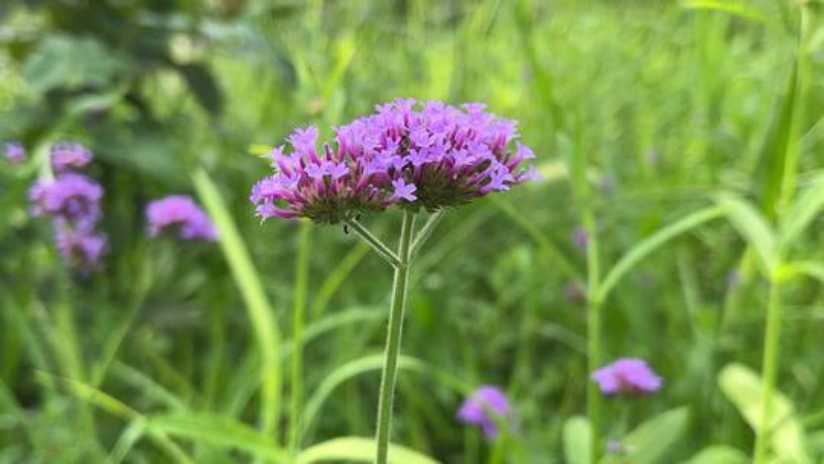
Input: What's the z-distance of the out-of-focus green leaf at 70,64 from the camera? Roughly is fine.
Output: Approximately 685 millimetres
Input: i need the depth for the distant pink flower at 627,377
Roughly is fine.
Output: Approximately 592 millimetres
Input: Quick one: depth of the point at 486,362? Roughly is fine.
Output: Approximately 799 millimetres
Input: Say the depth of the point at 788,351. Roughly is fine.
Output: Approximately 762 millimetres
